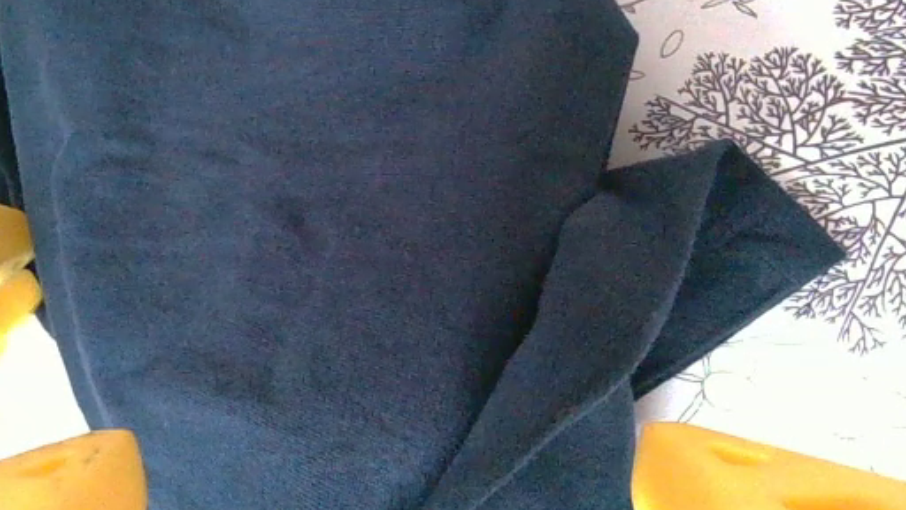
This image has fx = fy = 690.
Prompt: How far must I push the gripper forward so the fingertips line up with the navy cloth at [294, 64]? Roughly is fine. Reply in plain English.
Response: Along the tool axis, the navy cloth at [294, 64] sits beyond the tool tip by 11 cm.

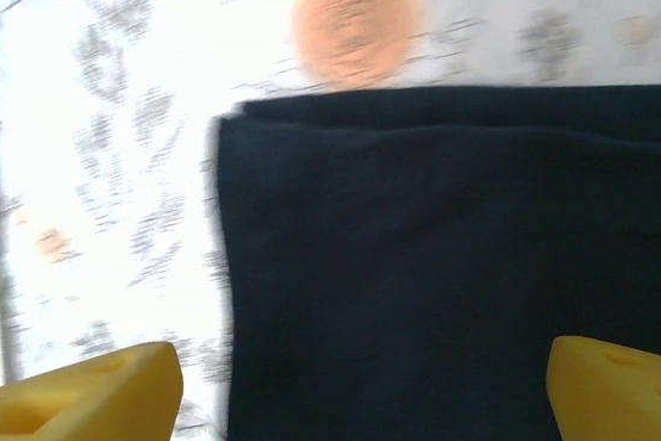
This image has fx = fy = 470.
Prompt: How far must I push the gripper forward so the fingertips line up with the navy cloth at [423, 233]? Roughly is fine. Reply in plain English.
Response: Along the tool axis, the navy cloth at [423, 233] sits beyond the tool tip by 5 cm.

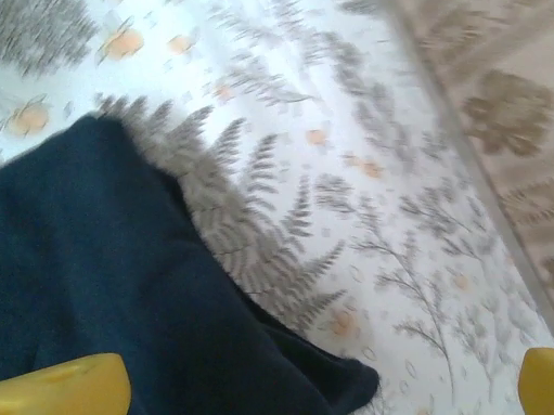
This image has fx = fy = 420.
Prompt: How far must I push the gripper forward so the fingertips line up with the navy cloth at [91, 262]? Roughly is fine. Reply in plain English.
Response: Along the tool axis, the navy cloth at [91, 262] sits beyond the tool tip by 5 cm.

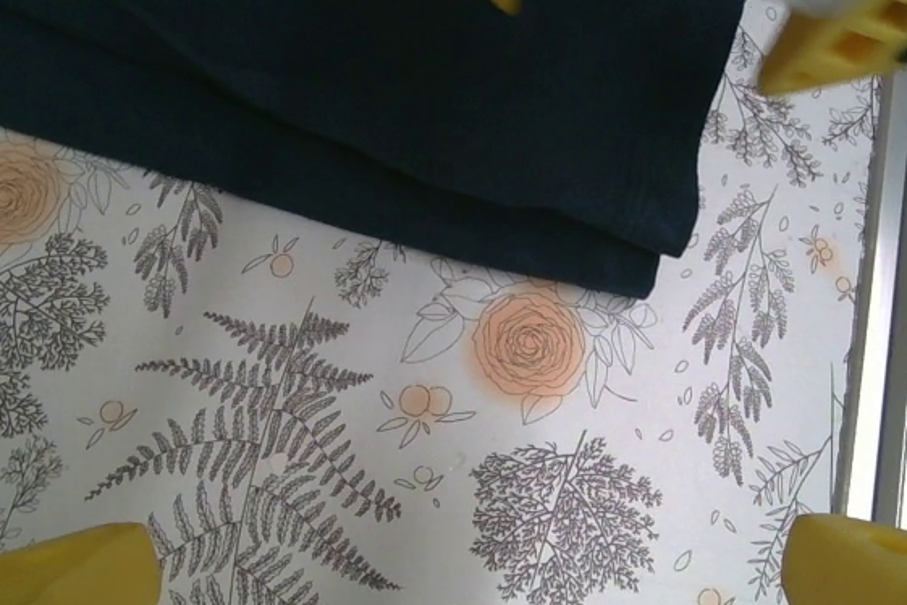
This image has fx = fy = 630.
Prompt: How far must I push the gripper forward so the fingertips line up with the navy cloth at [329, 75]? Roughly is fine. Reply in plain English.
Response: Along the tool axis, the navy cloth at [329, 75] sits beyond the tool tip by 18 cm.

